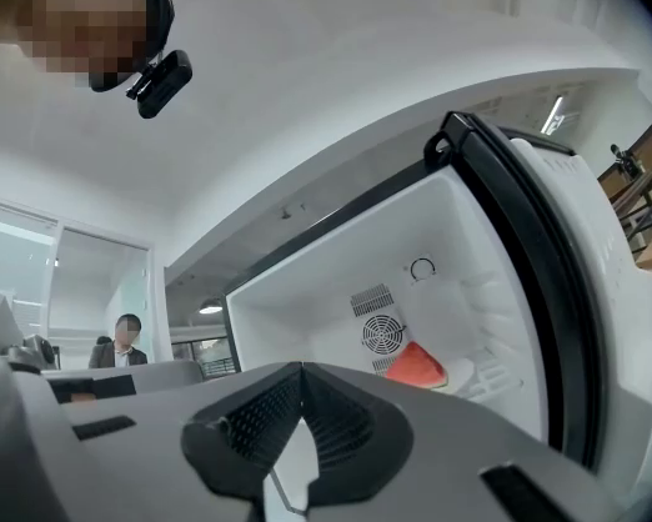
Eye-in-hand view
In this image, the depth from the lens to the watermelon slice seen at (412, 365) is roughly 0.24 meters.
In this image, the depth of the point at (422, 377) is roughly 0.22 meters.
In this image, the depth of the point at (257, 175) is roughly 1.28 meters.
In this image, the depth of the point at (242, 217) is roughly 1.38 meters.
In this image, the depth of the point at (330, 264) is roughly 0.28 meters.
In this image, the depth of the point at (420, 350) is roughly 0.24 meters.
